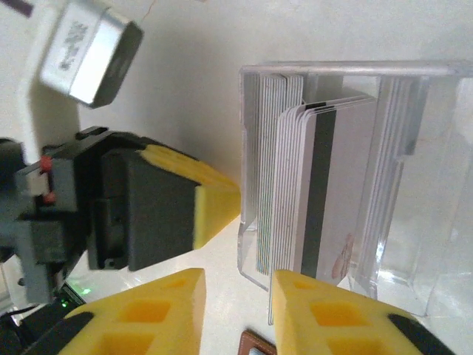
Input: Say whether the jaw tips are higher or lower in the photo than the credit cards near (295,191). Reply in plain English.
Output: In the photo, the jaw tips appear lower than the credit cards near (295,191).
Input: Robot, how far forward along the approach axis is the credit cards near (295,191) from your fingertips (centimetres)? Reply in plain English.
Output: The forward offset of the credit cards near (295,191) from the gripper's fingertips along the tool axis is 2.2 centimetres.
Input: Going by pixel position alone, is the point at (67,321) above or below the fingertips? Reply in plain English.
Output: In the photo, the point at (67,321) is below the fingertips.
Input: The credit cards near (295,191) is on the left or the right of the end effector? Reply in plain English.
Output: To reach the credit cards near (295,191), the hand has to go right.
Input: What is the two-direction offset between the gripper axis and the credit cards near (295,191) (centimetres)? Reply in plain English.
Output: The alignment correction needed for the credit cards near (295,191) in the tool frame is 2.0 centimetres to the right and 2.1 centimetres up.
